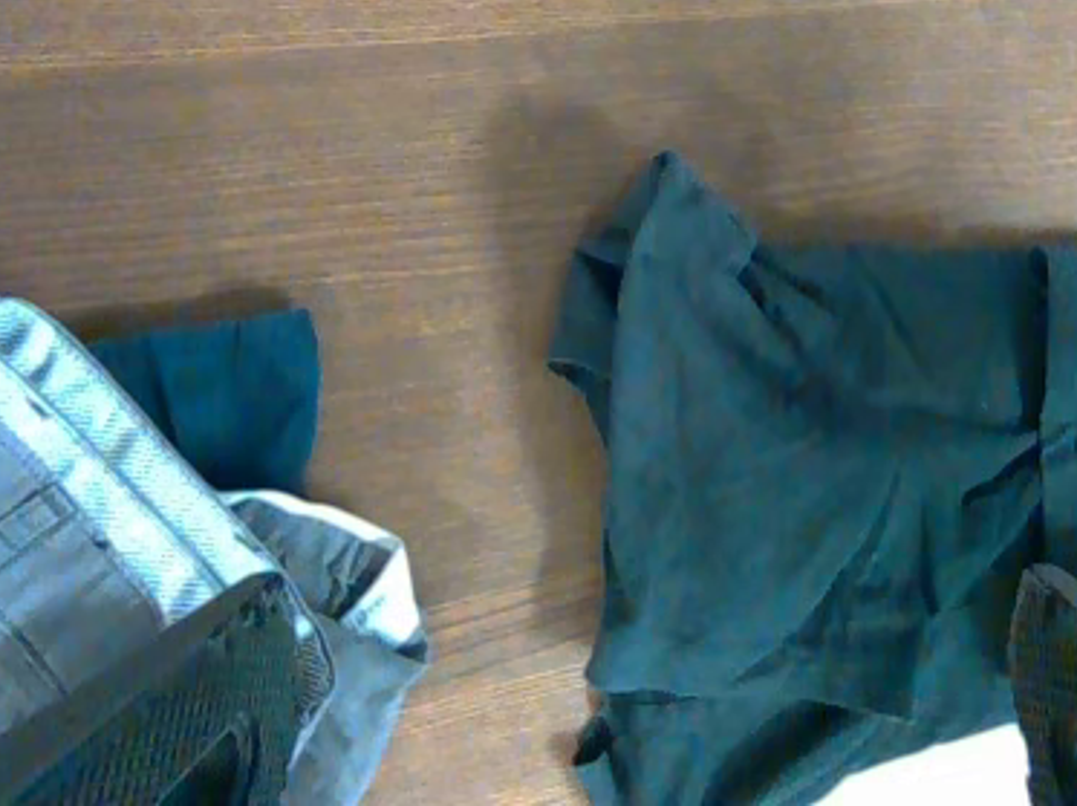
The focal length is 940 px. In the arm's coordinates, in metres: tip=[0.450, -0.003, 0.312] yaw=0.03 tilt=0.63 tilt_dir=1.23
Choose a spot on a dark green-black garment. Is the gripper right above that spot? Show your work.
Dark green-black garment: at (905, 420)
Going straight down, the gripper lands at: (462, 455)
Gap right in the picture ≈ 0.201 m
Gap up in the picture ≈ 0.017 m
Picture right, in the arm's axes = (cos(yaw), sin(yaw)) = (cos(0.03), sin(0.03)) = (1.000, 0.030)
Picture up, in the arm's axes = (-sin(yaw), cos(yaw)) = (-0.030, 1.000)
Move = gap right × picture right + gap up × picture up = 0.201 × (1.000, 0.030) + 0.017 × (-0.030, 1.000) = (0.200, 0.023) m
Target = tip + move = (0.450, -0.003) + (0.200, 0.023) = (0.650, 0.020) m
Distance to move = √(0.200² + 0.023²) = 0.201 m
Lined up (within 0.02 m)? 0.201 ≥ 0.02, so no
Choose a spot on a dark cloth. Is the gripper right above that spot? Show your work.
Dark cloth: at (217, 377)
Going straight down, the gripper lands at: (462, 455)
Gap right in the picture ≈ -0.095 m
Gap up in the picture ≈ 0.031 m
Picture right, in the arm's axes = (cos(yaw), sin(yaw)) = (cos(0.03), sin(0.03)) = (1.000, 0.030)
Picture up, in the arm's axes = (-sin(yaw), cos(yaw)) = (-0.030, 1.000)
Move = gap right × picture right + gap up × picture up = -0.095 × (1.000, 0.030) + 0.031 × (-0.030, 1.000) = (-0.096, 0.028) m
Target = tip + move = (0.450, -0.003) + (-0.096, 0.028) = (0.354, 0.025) m
Distance to move = √((-0.096)² + 0.028²) = 0.100 m
Lined up (within 0.02 m)? 0.100 ≥ 0.02, so no
